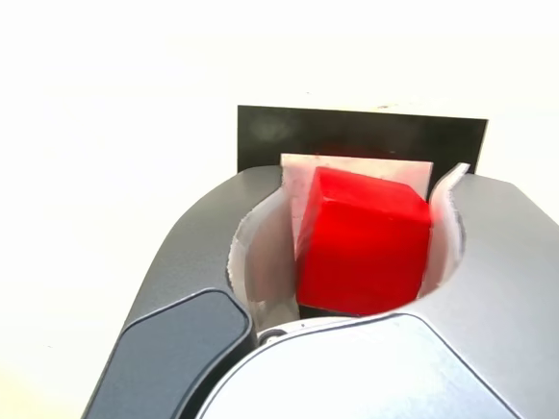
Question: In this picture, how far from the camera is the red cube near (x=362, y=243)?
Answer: The camera is 4.5 inches from the red cube near (x=362, y=243).

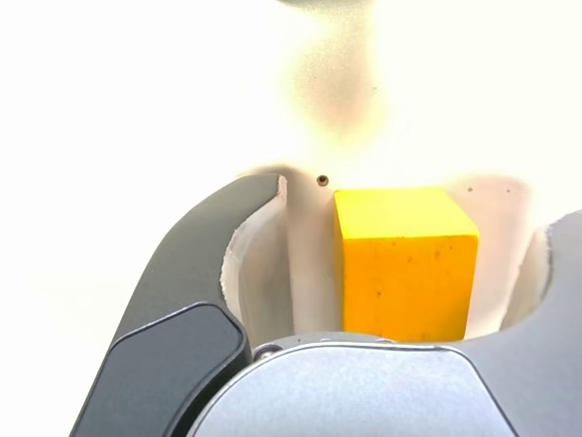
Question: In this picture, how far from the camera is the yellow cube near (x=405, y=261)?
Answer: The camera is 4.6 inches from the yellow cube near (x=405, y=261).

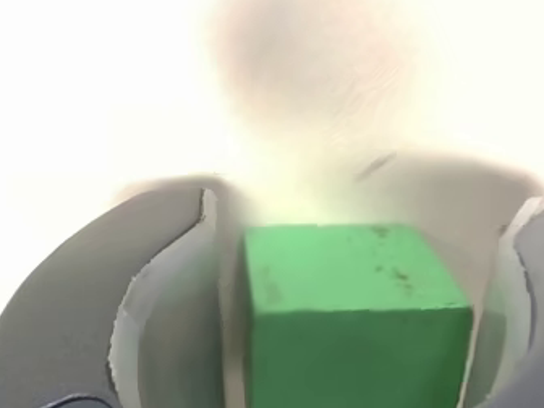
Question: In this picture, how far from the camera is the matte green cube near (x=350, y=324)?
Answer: The camera is 4.4 inches from the matte green cube near (x=350, y=324).

